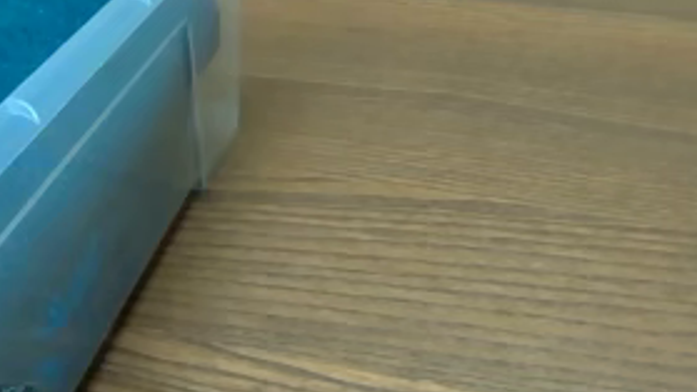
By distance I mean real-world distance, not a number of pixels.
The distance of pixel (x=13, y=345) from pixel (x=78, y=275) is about 4.2 cm.
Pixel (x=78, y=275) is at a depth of 29.7 cm.
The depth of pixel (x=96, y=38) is 26.6 cm.
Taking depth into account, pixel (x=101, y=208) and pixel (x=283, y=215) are 11.6 cm apart.
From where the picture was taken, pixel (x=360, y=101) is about 49.2 cm away.
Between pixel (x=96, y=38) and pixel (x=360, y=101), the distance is 24.3 cm.
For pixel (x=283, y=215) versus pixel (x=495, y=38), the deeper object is pixel (x=495, y=38).
